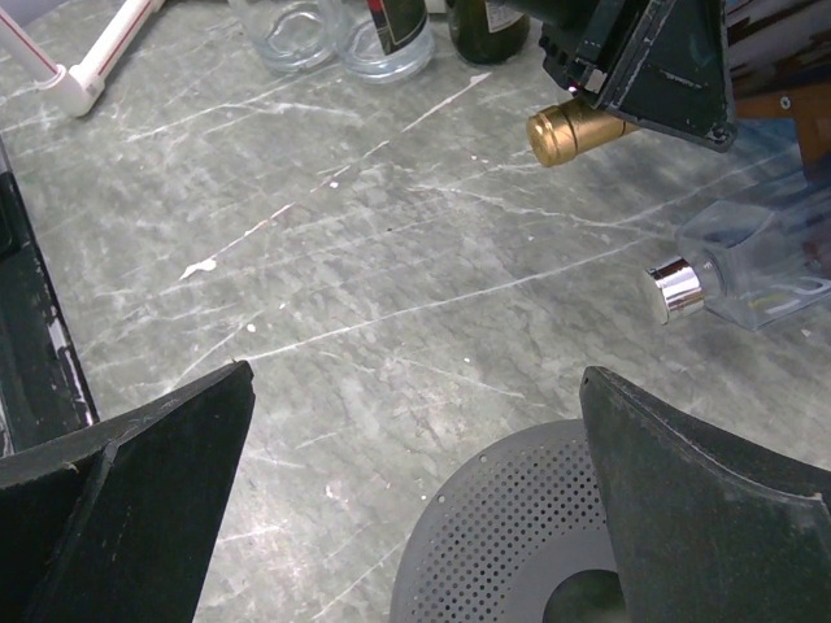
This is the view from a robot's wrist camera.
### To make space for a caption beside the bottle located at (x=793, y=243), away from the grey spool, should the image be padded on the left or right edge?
right

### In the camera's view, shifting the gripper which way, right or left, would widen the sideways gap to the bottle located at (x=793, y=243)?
left

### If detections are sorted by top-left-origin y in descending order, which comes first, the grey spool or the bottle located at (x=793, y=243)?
the grey spool

